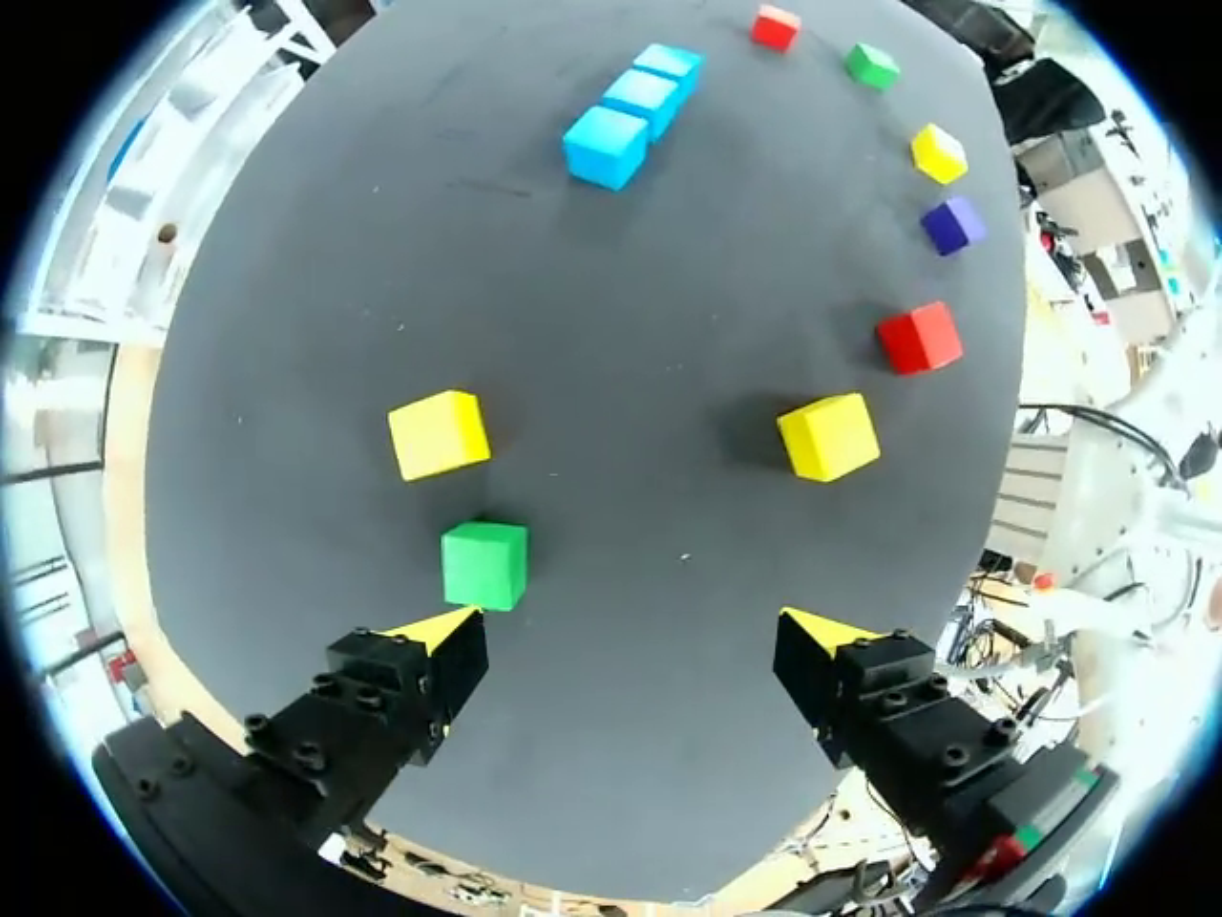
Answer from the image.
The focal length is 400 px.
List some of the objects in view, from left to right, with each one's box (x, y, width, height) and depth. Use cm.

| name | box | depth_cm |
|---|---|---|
| yellow cube | [388, 390, 103, 91] | 14.7 |
| green cube | [441, 522, 86, 89] | 15.1 |
| blue cube | [561, 105, 88, 86] | 13.9 |
| yellow cube | [777, 394, 103, 89] | 15.1 |
| red cube | [876, 302, 86, 72] | 14.9 |

